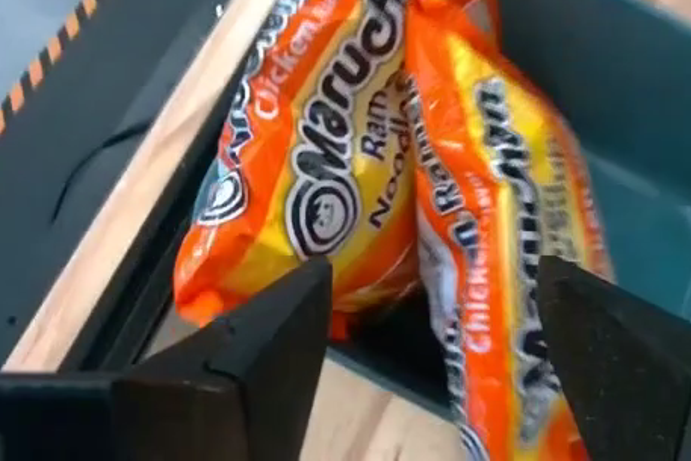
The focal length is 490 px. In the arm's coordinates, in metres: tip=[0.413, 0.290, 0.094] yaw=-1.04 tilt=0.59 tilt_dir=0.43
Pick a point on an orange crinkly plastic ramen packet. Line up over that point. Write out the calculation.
Orange crinkly plastic ramen packet: pixel (505, 206)
Going straight down, the gripper lands at: (433, 282)
Gap right in the picture ≈ 0.015 m
Gap up in the picture ≈ 0.018 m
Picture right, in the arm's axes = (cos(yaw), sin(yaw)) = (cos(-1.04), sin(-1.04)) = (0.506, -0.862)
Picture up, in the arm's axes = (-sin(yaw), cos(yaw)) = (0.862, 0.506)
Move = gap right × picture right + gap up × picture up = 0.015 × (0.506, -0.862) + 0.018 × (0.862, 0.506) = (0.023, -0.004) m
Target = tip + move = (0.413, 0.290) + (0.023, -0.004) = (0.436, 0.286) m
Distance to move = √(0.023² + (-0.004)²) = 0.023 m
Lined up before the move (within 0.02 m)? 0.023 ≥ 0.02, so no
